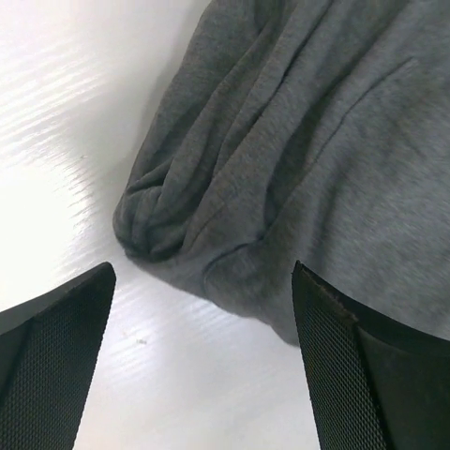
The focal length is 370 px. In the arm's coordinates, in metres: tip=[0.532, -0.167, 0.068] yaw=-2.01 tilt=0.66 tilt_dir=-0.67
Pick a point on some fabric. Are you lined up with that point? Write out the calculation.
Fabric: pixel (335, 135)
Spot straight below the gripper: (193, 251)
Offset right in the picture ~ 0.064 m
Offset up in the picture ~ 0.053 m
Picture right, in the arm's axes = (cos(yaw), sin(yaw)) = (cos(-2.01), sin(-2.01)) = (-0.425, -0.905)
Picture up, in the arm's axes = (-sin(yaw), cos(yaw)) = (0.905, -0.425)
Move = offset right * picture right + offset up * picture up = 0.064 * (-0.425, -0.905) + 0.053 * (0.905, -0.425) = (0.021, -0.080) m
Target = tip + move = (0.532, -0.167) + (0.021, -0.080) = (0.553, -0.247) m
Length of the move = sqrt(0.021**2 + (-0.080)**2) = 0.083 m
Lined up (within 0.02 m)? 0.083 >= 0.02, so no
